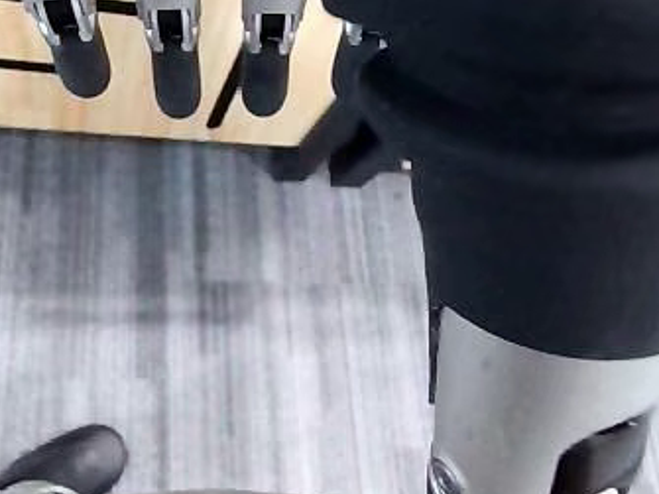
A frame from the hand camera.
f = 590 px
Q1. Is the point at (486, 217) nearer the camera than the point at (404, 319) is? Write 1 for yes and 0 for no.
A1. 1

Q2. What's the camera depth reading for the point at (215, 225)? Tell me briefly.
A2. The camera sees the point at (215, 225) at a depth of 70.9 centimetres.

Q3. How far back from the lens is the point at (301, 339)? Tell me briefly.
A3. The point at (301, 339) appears at a camera distance of 70.0 centimetres.

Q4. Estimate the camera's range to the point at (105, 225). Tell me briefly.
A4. The point at (105, 225) has a depth from the camera of 65.9 centimetres.

